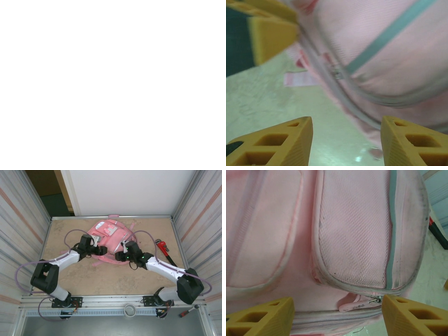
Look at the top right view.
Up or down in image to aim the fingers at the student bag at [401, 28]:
Up.
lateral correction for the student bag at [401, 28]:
Right: 4.5 centimetres.
